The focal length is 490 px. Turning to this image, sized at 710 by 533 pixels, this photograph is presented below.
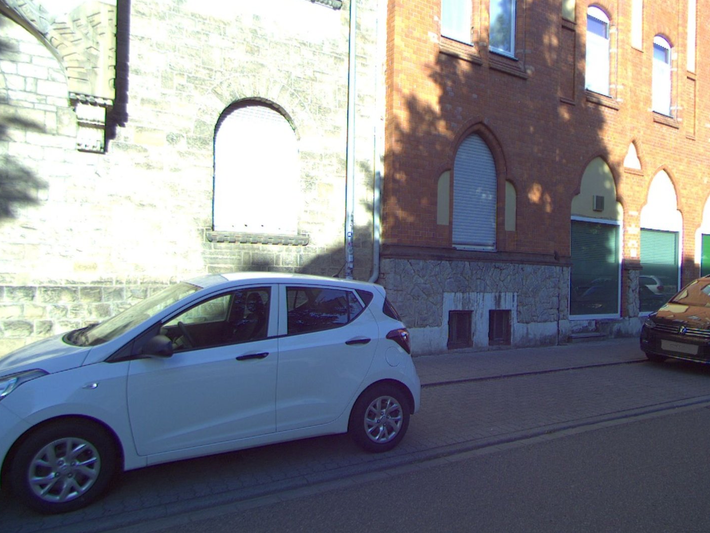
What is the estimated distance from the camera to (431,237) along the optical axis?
8.96 metres

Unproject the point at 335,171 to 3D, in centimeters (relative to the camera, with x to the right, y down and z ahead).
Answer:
(-32, -152, 830)

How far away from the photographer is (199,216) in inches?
285

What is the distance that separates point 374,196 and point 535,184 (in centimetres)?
389

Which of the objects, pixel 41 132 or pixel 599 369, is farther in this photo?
pixel 599 369

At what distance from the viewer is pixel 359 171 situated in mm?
8516

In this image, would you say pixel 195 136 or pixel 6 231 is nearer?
pixel 6 231

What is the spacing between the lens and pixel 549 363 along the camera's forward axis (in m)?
8.06

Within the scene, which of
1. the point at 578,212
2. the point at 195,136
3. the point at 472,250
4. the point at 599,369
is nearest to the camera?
the point at 195,136

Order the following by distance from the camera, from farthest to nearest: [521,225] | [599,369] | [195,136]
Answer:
1. [521,225]
2. [599,369]
3. [195,136]

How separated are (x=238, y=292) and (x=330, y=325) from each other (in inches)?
49.0

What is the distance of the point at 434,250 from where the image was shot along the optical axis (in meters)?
8.91

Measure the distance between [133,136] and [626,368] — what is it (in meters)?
8.15

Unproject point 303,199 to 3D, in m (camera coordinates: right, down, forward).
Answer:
(-0.83, -1.03, 8.00)

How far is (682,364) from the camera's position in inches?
332

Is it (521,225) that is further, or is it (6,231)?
(521,225)

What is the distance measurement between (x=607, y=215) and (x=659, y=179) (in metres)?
2.46

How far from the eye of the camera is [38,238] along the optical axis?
628cm

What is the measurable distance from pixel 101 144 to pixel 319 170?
3167 mm

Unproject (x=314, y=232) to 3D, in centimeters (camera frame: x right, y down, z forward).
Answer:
(-66, -53, 810)

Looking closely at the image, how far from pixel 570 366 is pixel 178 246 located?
642cm

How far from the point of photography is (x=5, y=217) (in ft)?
20.0

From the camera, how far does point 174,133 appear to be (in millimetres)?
7051
